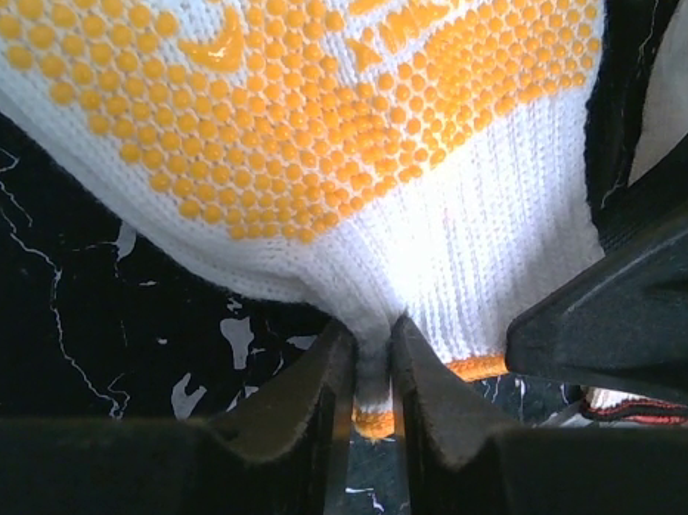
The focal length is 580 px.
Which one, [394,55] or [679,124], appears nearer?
[394,55]

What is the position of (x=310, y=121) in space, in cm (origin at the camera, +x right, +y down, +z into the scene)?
(-0.7, -2.7, 11.6)

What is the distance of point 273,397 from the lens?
0.091 m

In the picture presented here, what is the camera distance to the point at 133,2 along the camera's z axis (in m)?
0.093

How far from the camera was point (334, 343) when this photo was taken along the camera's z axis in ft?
0.394

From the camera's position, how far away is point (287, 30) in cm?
10.8

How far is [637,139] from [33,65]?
0.171 meters

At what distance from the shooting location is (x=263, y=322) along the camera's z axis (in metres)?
0.140

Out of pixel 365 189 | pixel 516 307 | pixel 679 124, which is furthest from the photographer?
pixel 679 124

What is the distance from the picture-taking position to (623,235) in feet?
0.533

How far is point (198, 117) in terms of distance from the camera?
0.345 ft

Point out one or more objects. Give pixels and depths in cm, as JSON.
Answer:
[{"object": "orange-dotted glove", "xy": [356, 89], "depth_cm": 11.7}]

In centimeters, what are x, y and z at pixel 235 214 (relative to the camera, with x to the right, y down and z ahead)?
(-2.1, -0.8, 11.5)

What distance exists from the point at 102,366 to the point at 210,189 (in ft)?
0.154

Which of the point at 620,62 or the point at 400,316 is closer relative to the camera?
the point at 400,316

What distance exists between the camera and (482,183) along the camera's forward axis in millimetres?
138

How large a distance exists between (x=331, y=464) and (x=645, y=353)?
0.083 meters

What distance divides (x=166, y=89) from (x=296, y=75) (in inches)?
0.98
